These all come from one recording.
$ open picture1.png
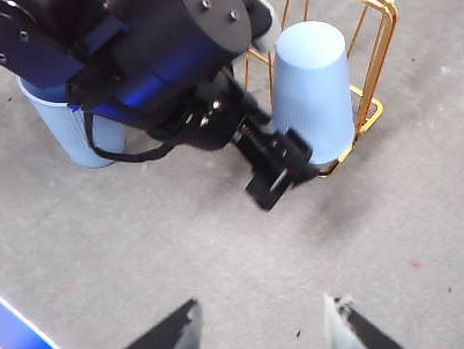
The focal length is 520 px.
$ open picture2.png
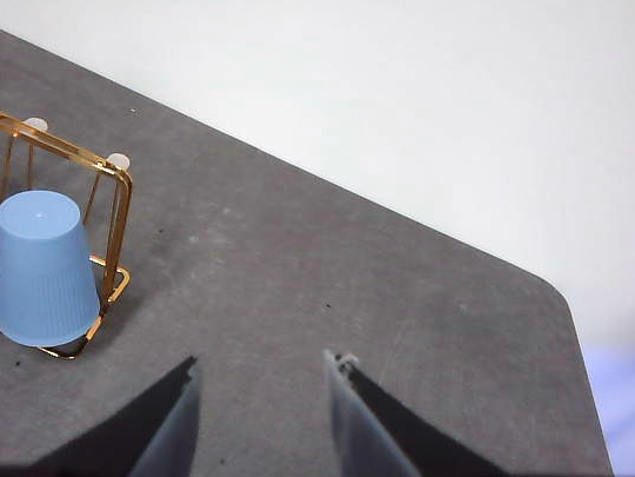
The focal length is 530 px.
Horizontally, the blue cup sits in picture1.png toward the right.
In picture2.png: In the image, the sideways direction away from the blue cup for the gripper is right.
